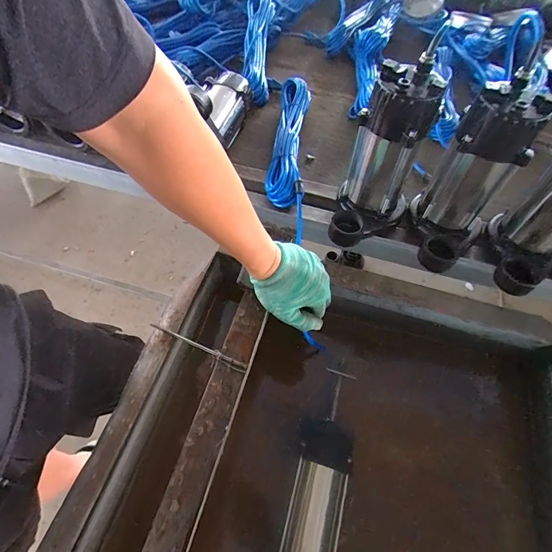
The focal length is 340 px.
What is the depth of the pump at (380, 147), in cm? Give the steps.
Edge pixels: (445, 24), (371, 237)
True size: about 34.2 cm
Size in pixels = sqrt((445 - 371)^2 + (237 - 24)^2) = 225 px
Depth = focal length * true size / size in pixels = 340 * 34.2 / 225 = 51.7 cm
